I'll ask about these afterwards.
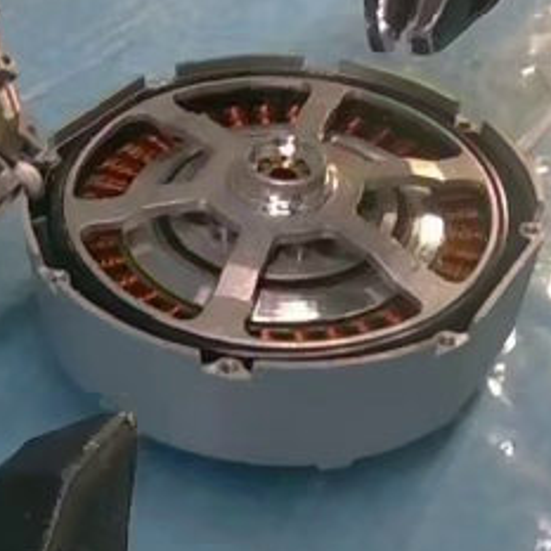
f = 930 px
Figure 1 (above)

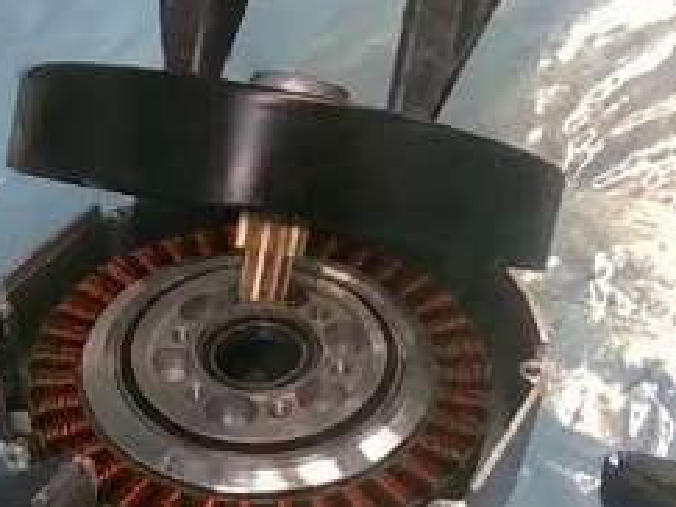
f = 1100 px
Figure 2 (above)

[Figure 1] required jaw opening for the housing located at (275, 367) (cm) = 9
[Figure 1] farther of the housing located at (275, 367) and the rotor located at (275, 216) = rotor
